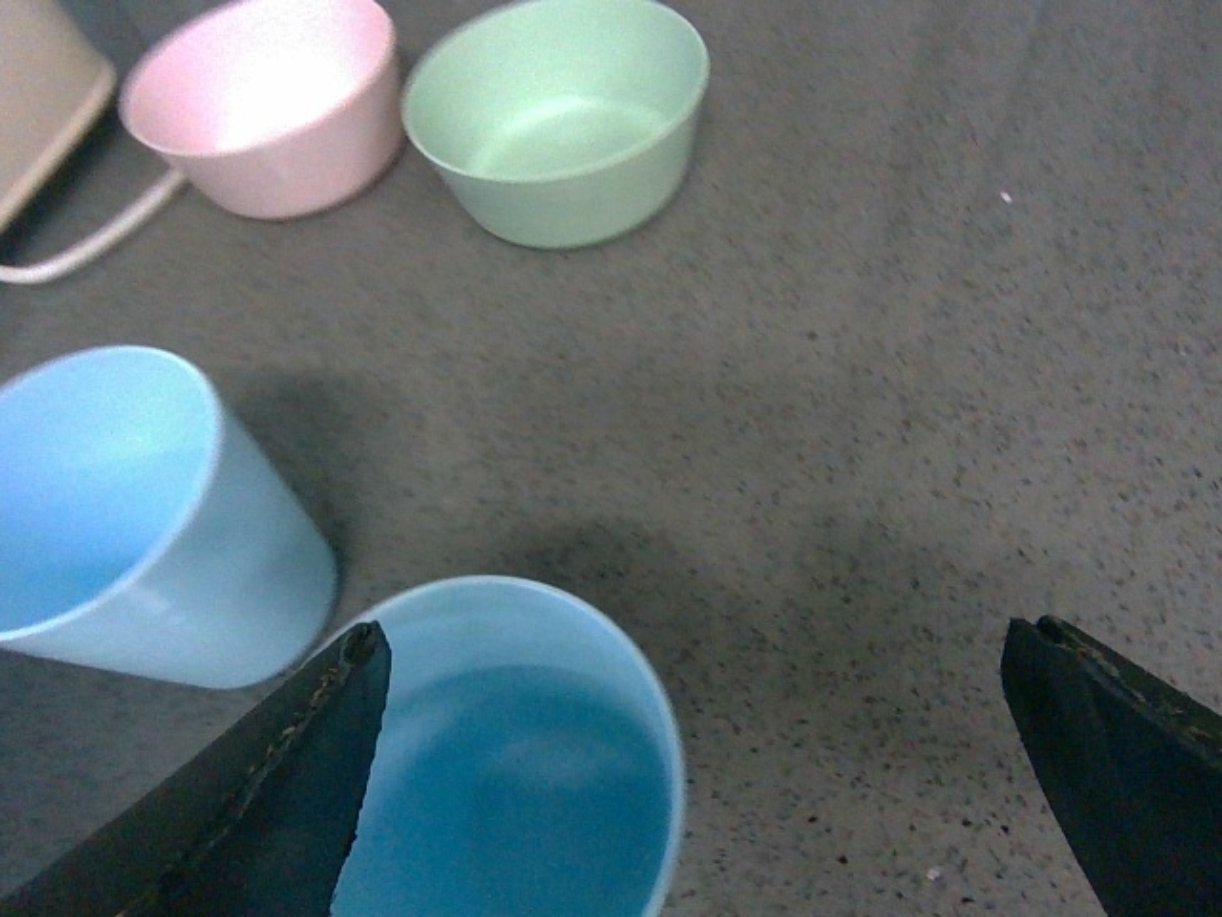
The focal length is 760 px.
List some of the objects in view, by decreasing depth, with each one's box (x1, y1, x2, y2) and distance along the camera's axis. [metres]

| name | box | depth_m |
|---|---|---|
| beige plastic object | [0, 0, 116, 231] | 0.359 |
| light green cup | [403, 0, 710, 248] | 0.350 |
| light blue cup | [0, 346, 336, 688] | 0.193 |

